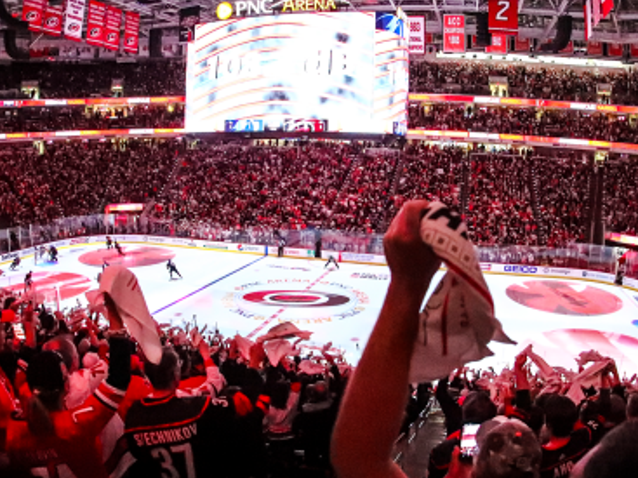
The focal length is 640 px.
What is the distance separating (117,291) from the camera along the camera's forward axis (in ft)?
12.6

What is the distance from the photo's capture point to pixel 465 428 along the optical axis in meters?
5.05

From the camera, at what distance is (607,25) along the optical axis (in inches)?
1677

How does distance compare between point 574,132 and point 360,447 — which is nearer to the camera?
point 360,447

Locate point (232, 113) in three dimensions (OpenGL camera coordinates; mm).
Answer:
(-3940, 5684, -29292)

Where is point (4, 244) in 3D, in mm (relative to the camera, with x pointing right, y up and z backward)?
(-17070, -304, -35063)

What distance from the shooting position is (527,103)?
47.5 m

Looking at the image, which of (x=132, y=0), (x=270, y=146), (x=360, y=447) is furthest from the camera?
(x=270, y=146)

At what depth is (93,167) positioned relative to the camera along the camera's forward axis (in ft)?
166

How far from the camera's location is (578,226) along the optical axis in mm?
36991

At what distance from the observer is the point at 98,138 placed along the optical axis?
56.2 metres

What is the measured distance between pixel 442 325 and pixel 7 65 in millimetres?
65189

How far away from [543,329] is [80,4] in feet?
73.8

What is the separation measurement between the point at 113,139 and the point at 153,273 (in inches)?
1165

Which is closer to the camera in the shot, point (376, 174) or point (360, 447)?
point (360, 447)

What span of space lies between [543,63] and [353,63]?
2944 cm

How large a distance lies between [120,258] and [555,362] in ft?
79.5

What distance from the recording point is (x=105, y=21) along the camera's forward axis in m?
28.6

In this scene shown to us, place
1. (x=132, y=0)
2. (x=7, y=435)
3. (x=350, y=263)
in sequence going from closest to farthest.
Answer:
(x=7, y=435), (x=350, y=263), (x=132, y=0)

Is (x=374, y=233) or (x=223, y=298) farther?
(x=374, y=233)

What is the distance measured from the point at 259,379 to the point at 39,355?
14.1ft

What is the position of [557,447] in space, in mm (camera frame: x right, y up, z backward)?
(1617, -1416, -4240)

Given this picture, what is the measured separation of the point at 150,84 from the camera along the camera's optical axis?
5692 cm
